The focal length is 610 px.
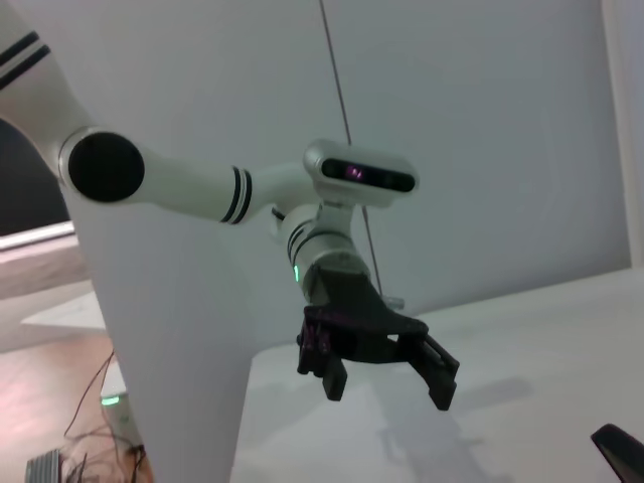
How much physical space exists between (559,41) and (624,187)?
22.3 centimetres

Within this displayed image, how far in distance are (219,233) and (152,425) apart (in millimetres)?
293

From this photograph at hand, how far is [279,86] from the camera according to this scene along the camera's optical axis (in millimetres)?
778

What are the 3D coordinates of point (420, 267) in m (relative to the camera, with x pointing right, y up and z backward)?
(0.130, -0.034, -0.867)

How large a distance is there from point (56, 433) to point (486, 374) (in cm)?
173.4

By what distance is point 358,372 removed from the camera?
0.70 m

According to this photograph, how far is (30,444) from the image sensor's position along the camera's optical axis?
1.93 m

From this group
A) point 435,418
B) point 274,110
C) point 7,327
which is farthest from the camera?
point 7,327

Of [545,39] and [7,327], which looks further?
[7,327]

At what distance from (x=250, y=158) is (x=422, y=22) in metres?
0.28

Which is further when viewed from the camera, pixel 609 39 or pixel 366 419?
pixel 609 39

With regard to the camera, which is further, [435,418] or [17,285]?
[17,285]

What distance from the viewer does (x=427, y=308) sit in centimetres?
87.9

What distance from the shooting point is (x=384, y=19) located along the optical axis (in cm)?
77.4

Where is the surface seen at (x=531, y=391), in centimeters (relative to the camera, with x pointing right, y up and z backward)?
(19.7, -14.5, -59.7)

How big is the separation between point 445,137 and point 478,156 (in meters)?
0.06

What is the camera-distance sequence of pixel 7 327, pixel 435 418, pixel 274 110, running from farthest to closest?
pixel 7 327 > pixel 274 110 > pixel 435 418

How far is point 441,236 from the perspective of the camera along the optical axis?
860 millimetres

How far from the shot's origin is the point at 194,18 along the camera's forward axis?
74.6cm

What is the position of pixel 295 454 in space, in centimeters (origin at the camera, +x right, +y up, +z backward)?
(-3.1, -19.4, -56.3)

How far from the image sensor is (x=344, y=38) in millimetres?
773

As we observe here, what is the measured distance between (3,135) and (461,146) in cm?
354.8

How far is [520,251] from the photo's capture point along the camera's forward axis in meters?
0.88
